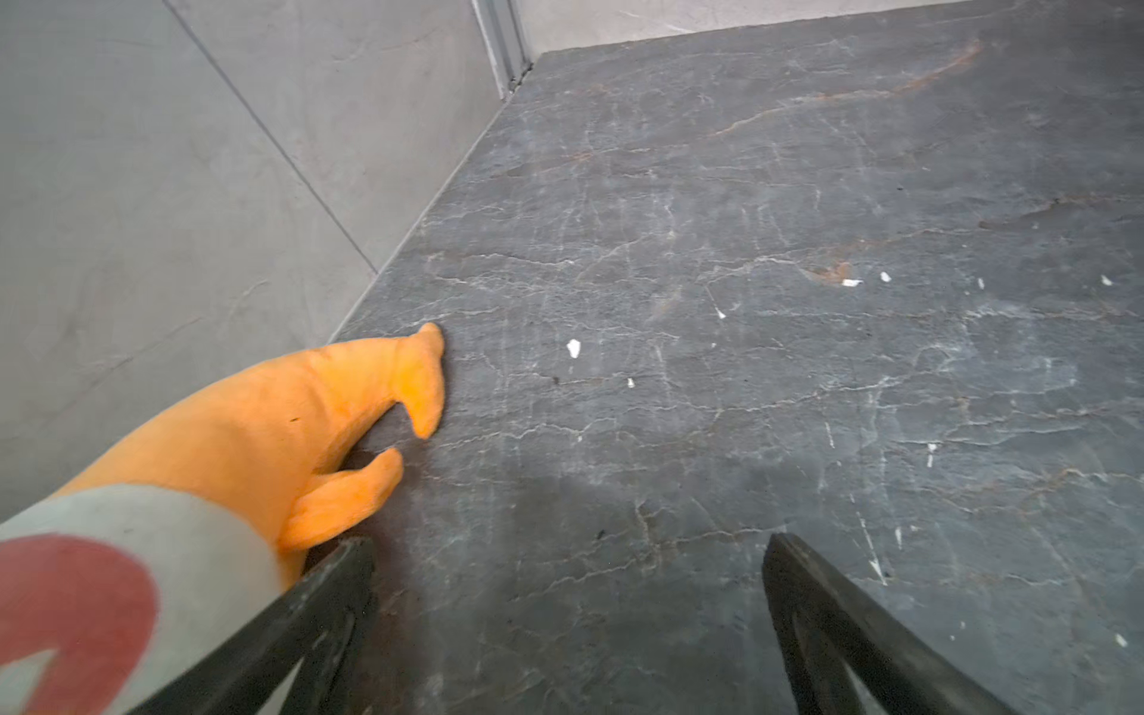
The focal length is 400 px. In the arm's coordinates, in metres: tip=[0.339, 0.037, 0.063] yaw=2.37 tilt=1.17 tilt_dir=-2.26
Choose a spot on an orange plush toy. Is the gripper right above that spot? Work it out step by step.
Orange plush toy: pixel (259, 434)
Going straight down, the gripper lands at: (605, 605)
Error right in the picture ≈ -0.110 m
Error up in the picture ≈ 0.044 m
Picture right, in the arm's axes = (cos(yaw), sin(yaw)) = (cos(2.37), sin(2.37)) = (-0.717, 0.697)
Picture up, in the arm's axes = (-sin(yaw), cos(yaw)) = (-0.697, -0.717)
Move = error right × picture right + error up × picture up = -0.110 × (-0.717, 0.697) + 0.044 × (-0.697, -0.717) = (0.048, -0.108) m
New position = tip + move = (0.339, 0.037) + (0.048, -0.108) = (0.387, -0.071) m
Distance to move = √(0.048² + (-0.108)²) = 0.118 m
Lined up (within 0.02 m)? 0.118 ≥ 0.02, so no
